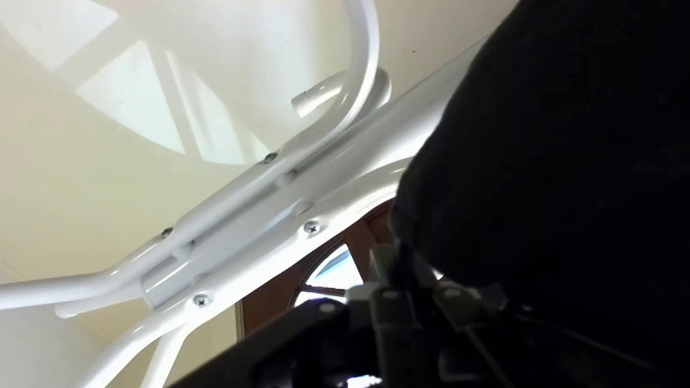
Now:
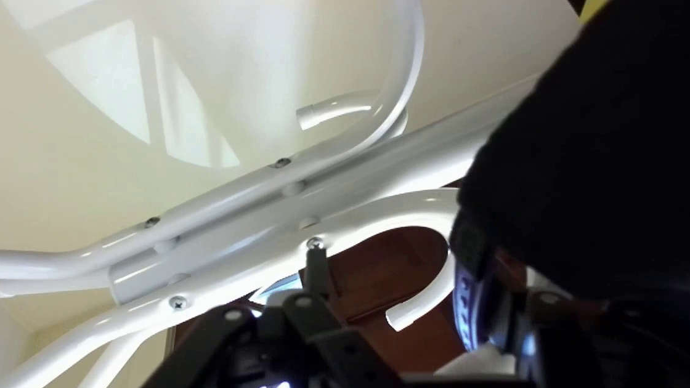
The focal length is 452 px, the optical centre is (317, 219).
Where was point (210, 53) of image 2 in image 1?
[222, 55]
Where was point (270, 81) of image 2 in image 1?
[285, 70]
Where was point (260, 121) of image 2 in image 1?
[283, 111]
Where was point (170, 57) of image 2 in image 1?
[186, 68]
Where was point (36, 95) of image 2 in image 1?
[74, 130]
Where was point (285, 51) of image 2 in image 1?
[294, 37]
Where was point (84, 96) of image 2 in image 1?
[115, 122]
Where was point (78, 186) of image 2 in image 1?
[128, 206]
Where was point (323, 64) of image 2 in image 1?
[334, 42]
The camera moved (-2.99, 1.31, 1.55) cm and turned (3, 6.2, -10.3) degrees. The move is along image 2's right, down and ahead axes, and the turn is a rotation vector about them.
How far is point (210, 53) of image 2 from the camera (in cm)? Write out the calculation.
Match in image 1: (222, 55)
Lens distortion: small
Corrected for the turn = (222, 55) rotated by (-3, -6.2, 10.3) degrees = (201, 59)
Disparity in x = 201 - 210 = -9 px, too small to triangulate
Estimated depth ≈ 145.9 cm
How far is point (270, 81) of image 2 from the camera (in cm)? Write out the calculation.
Match in image 1: (285, 70)
Lens distortion: small
Corrected for the turn = (285, 70) rotated by (-3, -6.2, 10.3) degrees = (262, 87)
Disparity in x = 262 - 270 = -8 px, too small to triangulate
Estimated depth ≈ 154.7 cm
